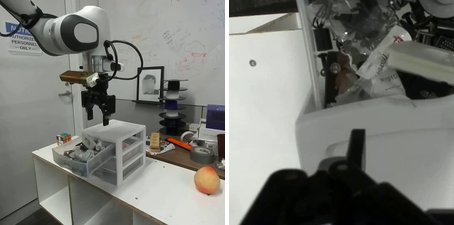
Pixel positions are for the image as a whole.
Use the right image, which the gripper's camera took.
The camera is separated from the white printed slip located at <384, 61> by 225 mm.
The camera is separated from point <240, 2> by 1114 mm.
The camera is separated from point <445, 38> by 226 mm.
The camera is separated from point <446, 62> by 205 mm.
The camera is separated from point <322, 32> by 227 mm.
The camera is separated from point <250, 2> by 1111 mm.
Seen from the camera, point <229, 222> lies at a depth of 460 mm.
